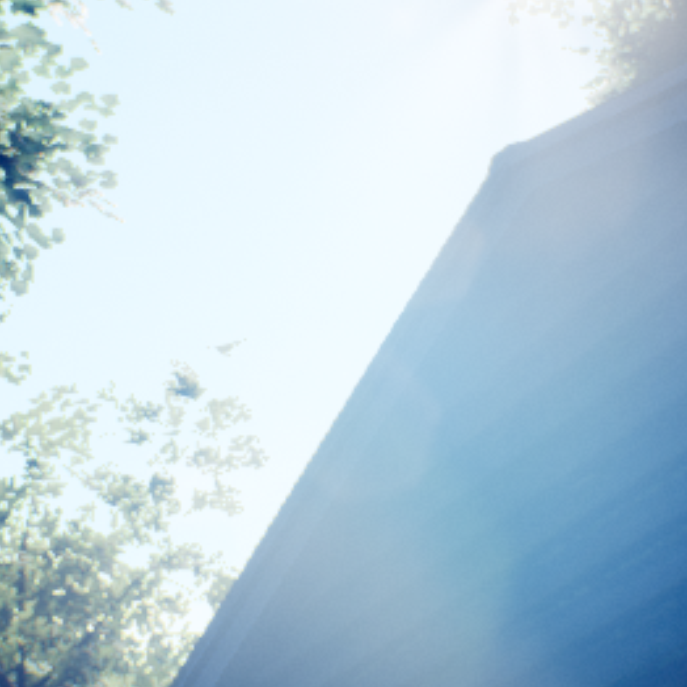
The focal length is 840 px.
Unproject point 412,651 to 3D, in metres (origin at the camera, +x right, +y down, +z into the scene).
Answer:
(0.40, 1.70, 4.68)

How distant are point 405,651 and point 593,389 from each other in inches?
72.0

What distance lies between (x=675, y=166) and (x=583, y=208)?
20.3 inches

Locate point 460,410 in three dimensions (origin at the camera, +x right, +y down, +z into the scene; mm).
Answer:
(673, 373, 4709)

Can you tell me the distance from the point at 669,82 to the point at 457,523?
250cm

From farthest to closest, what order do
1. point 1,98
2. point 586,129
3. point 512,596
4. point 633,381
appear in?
point 1,98
point 512,596
point 633,381
point 586,129

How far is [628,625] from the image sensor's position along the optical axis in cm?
388

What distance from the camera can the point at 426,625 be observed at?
4.64 m

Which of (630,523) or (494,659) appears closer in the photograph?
(630,523)

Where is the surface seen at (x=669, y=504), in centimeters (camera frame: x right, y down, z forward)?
(153, 75, 383)

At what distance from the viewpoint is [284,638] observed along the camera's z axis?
17.5 feet

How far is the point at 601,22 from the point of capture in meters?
18.8

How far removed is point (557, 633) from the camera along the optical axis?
4114 millimetres

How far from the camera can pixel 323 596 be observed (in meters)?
5.18

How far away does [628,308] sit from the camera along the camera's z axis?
412 cm

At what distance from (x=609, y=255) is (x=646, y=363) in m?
0.60

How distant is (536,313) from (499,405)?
1.77ft

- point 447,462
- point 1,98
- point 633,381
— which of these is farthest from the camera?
point 1,98

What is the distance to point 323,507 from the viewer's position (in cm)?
459

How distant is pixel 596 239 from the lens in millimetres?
4294

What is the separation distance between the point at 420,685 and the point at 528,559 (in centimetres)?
98

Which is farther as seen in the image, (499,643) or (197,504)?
(197,504)

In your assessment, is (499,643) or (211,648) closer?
(499,643)
